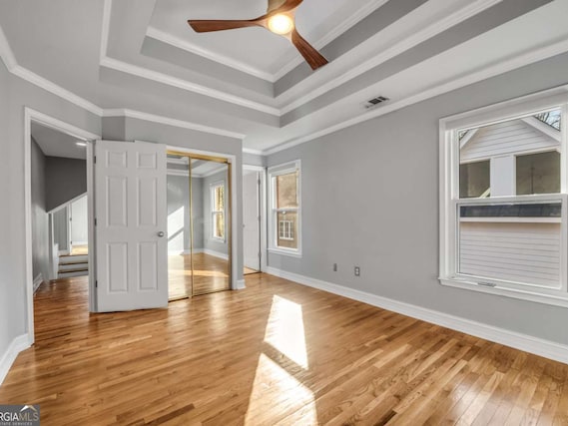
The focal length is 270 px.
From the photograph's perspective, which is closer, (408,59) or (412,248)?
(408,59)

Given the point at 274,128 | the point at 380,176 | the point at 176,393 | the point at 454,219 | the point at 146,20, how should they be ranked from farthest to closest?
1. the point at 274,128
2. the point at 380,176
3. the point at 454,219
4. the point at 146,20
5. the point at 176,393

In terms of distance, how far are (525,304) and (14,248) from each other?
178 inches

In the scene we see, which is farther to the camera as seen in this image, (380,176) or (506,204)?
(380,176)

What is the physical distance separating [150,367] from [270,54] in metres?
3.28

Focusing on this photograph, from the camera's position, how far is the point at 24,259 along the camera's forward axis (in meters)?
2.57

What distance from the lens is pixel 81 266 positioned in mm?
6293

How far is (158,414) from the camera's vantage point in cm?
167

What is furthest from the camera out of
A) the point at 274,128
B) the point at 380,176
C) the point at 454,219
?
the point at 274,128

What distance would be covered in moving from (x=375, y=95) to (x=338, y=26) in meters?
0.82

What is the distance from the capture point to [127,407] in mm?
1740

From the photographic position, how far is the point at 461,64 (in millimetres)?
2405

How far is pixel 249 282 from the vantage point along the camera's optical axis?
4837mm

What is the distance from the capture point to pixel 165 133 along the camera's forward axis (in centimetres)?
380

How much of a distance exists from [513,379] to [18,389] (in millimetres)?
3528

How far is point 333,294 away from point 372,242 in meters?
1.07

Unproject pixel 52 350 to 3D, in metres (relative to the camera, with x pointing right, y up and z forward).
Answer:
(-2.06, -1.23, 2.50)

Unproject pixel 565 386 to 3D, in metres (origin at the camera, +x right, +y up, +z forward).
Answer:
(1.98, -1.22, 1.81)

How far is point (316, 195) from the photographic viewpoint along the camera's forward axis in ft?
14.7

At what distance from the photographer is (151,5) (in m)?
2.08

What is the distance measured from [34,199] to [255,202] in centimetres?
368

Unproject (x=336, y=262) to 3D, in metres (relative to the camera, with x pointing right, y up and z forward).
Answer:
(0.83, -0.77, 4.13)

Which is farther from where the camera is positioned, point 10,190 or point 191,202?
point 191,202
